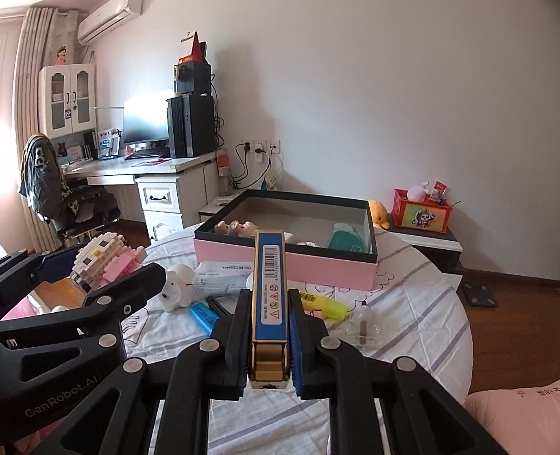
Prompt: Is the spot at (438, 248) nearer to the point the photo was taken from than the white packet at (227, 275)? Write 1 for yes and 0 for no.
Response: 0

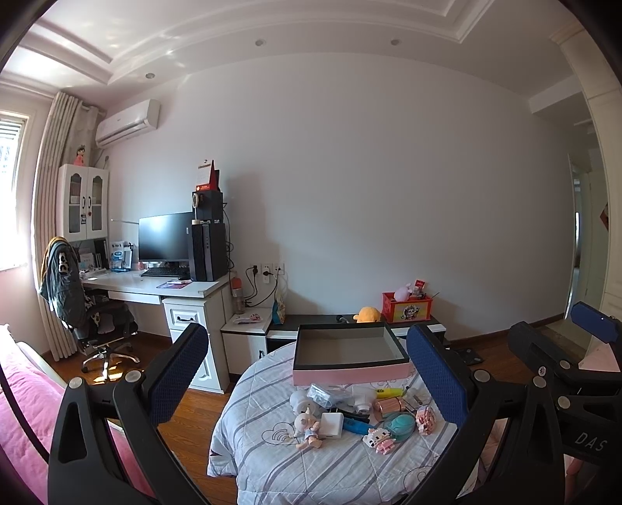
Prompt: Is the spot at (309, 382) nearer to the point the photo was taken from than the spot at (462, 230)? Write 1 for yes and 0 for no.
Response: 1

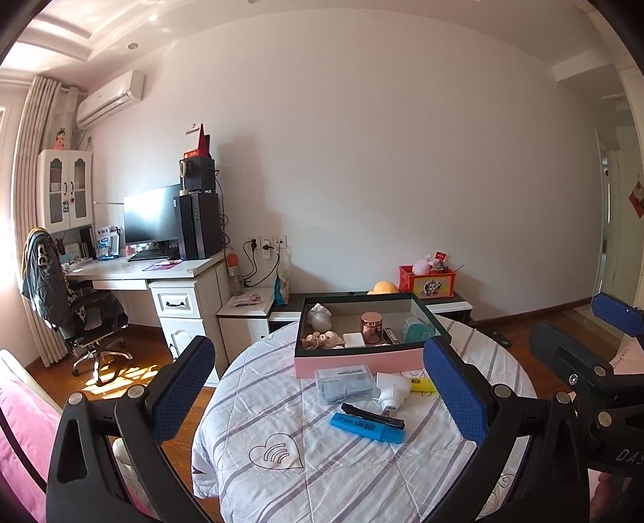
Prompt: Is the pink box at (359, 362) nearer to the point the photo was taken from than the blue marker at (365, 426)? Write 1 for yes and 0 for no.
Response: 0

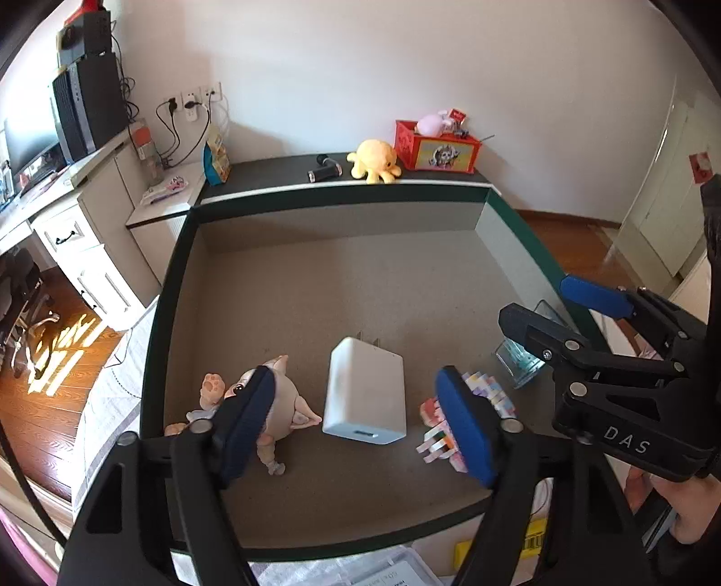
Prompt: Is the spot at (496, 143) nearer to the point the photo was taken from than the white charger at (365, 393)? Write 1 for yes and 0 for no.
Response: 0

